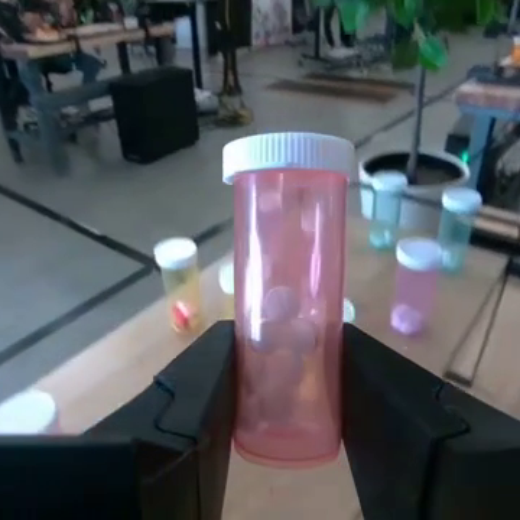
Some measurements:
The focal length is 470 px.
Would the pink medicine bottle seen at column 285, row 168 go between two walls 4.7 cm apart? (yes/no) Yes
longest dimension the pink medicine bottle seen at column 285, row 168
[centimeters] ~6 cm
Please tell me the depth of the pink medicine bottle seen at column 285, row 168 as seen from the camera. [centimeters] ~9 cm
